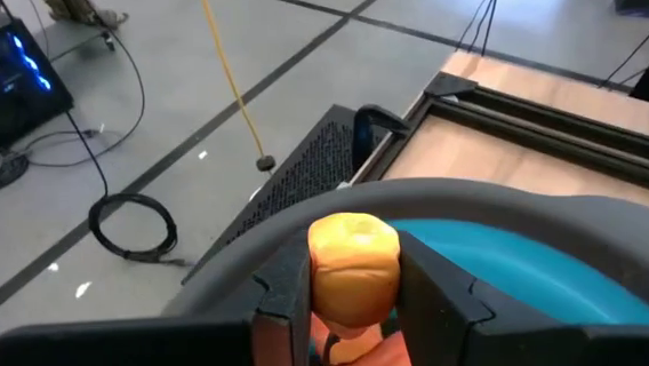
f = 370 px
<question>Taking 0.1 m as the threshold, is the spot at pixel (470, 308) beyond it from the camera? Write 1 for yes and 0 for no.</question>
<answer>0</answer>
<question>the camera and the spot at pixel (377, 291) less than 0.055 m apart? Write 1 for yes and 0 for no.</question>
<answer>0</answer>
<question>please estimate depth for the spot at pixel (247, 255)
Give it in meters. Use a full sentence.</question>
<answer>The range from the camera to the spot at pixel (247, 255) is 0.13 m.</answer>
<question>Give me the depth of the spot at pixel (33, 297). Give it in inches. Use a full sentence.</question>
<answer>From where the picture was taken, the spot at pixel (33, 297) is about 51 in away.</answer>
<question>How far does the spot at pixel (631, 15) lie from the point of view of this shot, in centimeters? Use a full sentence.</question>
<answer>Looking through the camera, the spot at pixel (631, 15) is about 252 cm away.</answer>
